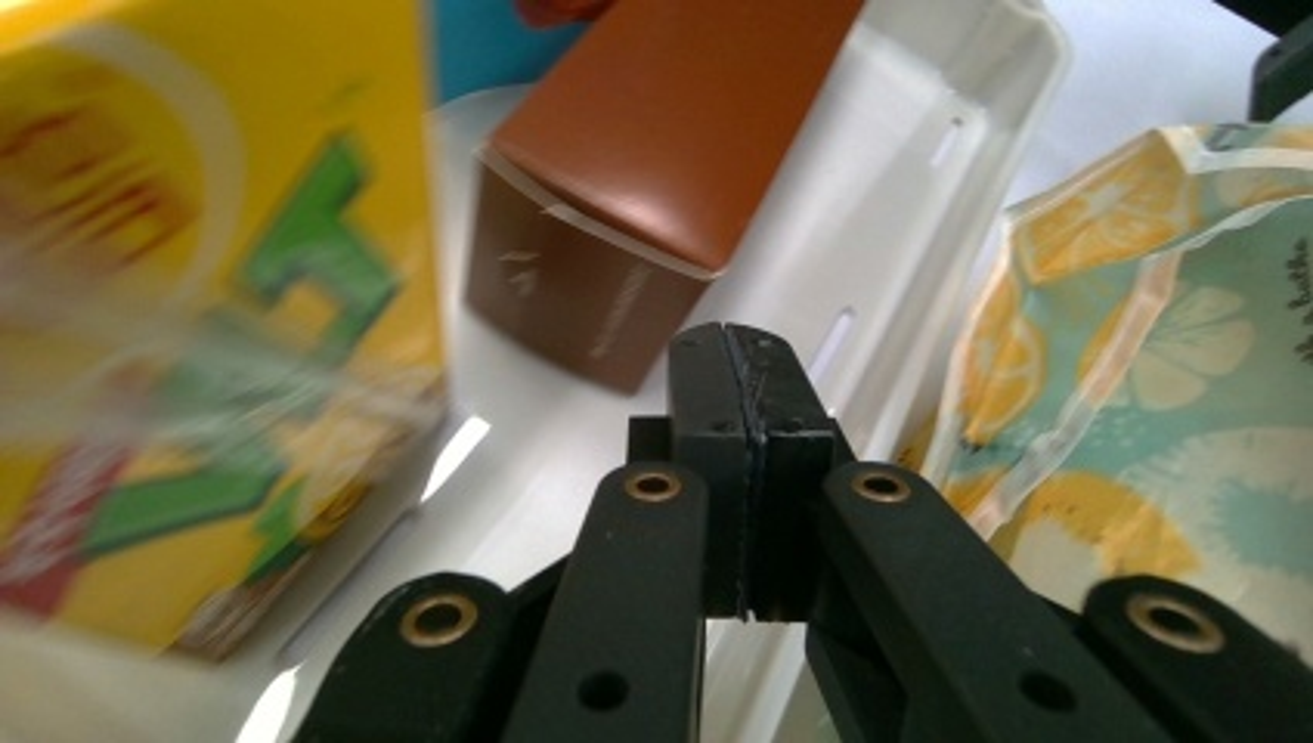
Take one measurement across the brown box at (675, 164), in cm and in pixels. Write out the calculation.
Physical span: about 4.6 cm
Edges: (533, 90), (755, 206)
Span in pixels = sqrt((755 - 533)^2 + (206 - 90)^2) = 250 px
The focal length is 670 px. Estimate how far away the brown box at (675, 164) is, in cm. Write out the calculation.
Distance = focal length * physical span / span in pixels = 670 * 4.6 / 250 = 12.3 cm
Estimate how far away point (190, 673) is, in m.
0.114
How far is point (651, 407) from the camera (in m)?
0.162
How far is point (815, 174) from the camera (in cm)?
21.7
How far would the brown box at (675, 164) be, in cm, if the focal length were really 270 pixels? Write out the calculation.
Distance = focal length * physical span / span in pixels = 270 * 4.6 / 250 = 5.0 cm
